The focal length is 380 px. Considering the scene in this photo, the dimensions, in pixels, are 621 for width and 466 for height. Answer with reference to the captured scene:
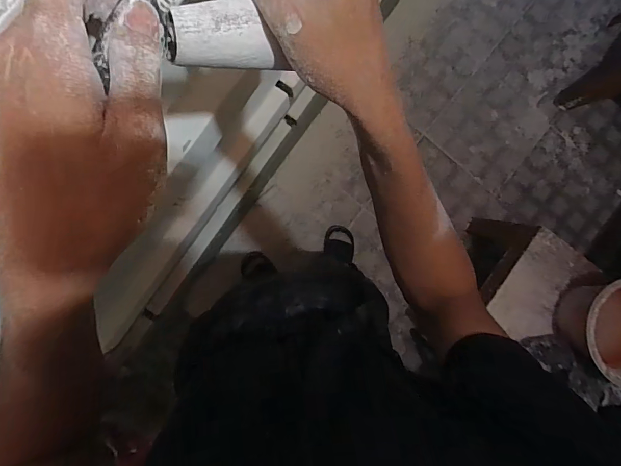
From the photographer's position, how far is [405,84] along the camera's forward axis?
5.034 ft

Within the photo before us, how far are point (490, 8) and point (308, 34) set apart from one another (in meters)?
1.658

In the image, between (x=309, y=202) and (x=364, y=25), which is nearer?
(x=364, y=25)

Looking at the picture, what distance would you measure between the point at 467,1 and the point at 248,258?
4.430 feet

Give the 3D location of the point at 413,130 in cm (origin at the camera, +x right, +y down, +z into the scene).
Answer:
(42.8, -42.7, 153.4)

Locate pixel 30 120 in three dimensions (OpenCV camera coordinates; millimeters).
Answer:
(-101, -41, 141)

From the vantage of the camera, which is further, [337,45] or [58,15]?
[337,45]

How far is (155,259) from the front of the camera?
2.290 feet

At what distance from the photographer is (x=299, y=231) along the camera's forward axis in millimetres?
1531

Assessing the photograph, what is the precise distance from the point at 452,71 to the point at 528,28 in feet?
1.202

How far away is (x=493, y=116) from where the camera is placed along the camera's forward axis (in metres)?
1.502

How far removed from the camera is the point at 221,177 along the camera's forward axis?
2.327 ft

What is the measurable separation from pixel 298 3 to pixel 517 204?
164.2 centimetres

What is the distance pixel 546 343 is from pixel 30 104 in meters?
1.197

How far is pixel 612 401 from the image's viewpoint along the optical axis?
1036 millimetres

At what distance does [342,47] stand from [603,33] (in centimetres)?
188.2

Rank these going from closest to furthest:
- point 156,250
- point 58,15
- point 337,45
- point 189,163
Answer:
point 58,15 < point 337,45 < point 189,163 < point 156,250

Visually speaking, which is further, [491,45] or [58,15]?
[491,45]

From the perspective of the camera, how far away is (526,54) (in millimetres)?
1492

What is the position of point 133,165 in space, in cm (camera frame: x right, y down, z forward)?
(-7.0, -2.8, 15.5)

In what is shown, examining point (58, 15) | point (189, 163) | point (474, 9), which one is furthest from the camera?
point (474, 9)

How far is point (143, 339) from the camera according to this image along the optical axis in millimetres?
1003

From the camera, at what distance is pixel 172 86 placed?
1.397 feet
